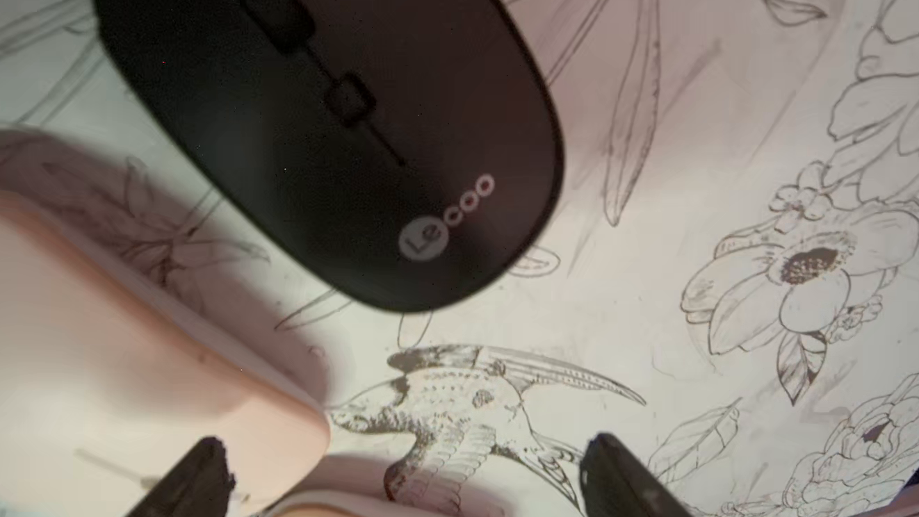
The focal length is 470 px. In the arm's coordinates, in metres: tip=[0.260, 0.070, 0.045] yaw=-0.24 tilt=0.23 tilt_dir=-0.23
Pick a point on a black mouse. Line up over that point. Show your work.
Black mouse: at (329, 56)
Spot straight below the gripper: (374, 320)
Offset right in the image ≈ -0.010 m
Offset up in the image ≈ 0.073 m
Image right, in the arm's axes = (cos(yaw), sin(yaw)) = (cos(-0.24), sin(-0.24)) = (0.971, -0.238)
Image up, in the arm's axes = (-sin(yaw), cos(yaw)) = (0.238, 0.971)
Move = offset right × image right + offset up × image up = -0.010 × (0.971, -0.238) + 0.073 × (0.238, 0.971) = (0.008, 0.073) m
New position = tip + move = (0.260, 0.070) + (0.008, 0.073) = (0.268, 0.143) m
Distance to move = √(0.008² + 0.073²) = 0.073 m
Lined up before moving (within 0.02 m)? 0.073 ≥ 0.02, so no
